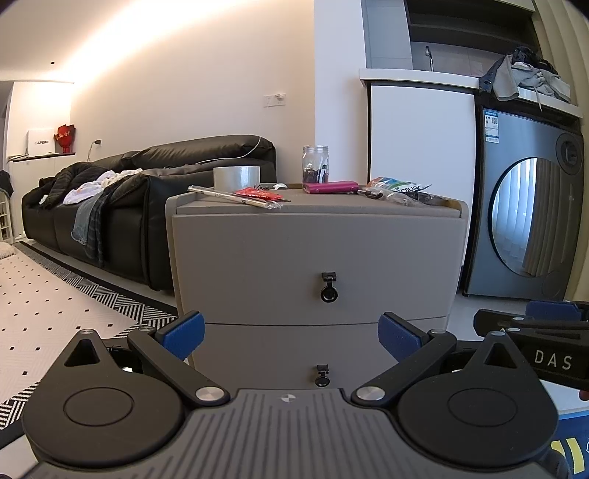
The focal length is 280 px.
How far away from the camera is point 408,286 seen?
0.356m

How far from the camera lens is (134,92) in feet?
7.137

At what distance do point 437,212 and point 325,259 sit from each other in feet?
0.577

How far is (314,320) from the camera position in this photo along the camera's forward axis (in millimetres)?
365

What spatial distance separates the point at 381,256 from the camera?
1.128ft

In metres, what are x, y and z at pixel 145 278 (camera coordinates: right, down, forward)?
(-0.566, 0.124, 0.960)

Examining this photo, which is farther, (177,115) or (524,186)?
(177,115)

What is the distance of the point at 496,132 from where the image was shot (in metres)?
0.779

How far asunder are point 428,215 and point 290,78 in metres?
1.705

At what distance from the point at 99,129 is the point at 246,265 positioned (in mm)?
3486

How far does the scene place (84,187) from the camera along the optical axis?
4.552 feet

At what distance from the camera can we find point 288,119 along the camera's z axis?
1.720m

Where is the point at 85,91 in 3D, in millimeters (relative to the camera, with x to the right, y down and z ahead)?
(-2841, -2138, 2534)

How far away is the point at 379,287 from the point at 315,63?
1212 mm

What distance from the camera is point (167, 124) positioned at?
2104mm

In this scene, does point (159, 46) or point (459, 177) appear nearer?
point (459, 177)

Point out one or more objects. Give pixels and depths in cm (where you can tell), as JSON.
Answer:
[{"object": "patterned rug", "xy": [55, 313]}, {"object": "grey two-drawer cabinet", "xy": [313, 258], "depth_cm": 34.2}, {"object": "red packet", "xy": [254, 192]}, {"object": "tape roll", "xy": [236, 179], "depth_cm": 47.7}, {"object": "black sofa", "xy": [147, 192], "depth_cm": 85.4}, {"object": "clear jar", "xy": [316, 168]}]

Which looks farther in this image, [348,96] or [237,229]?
[348,96]
